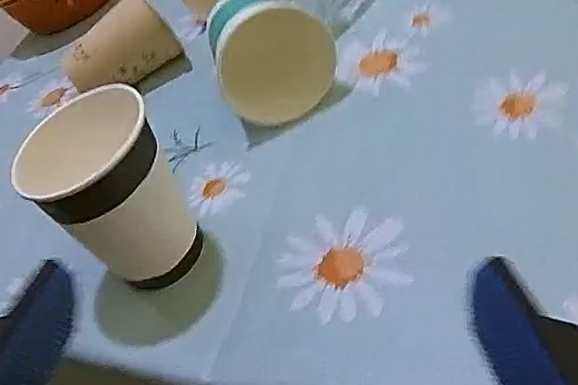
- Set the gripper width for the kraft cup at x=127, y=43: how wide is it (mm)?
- 58 mm
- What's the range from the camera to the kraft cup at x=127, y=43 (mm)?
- 434 mm
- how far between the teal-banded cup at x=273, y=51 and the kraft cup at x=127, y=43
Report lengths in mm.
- 148 mm
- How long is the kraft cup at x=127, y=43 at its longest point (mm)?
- 88 mm
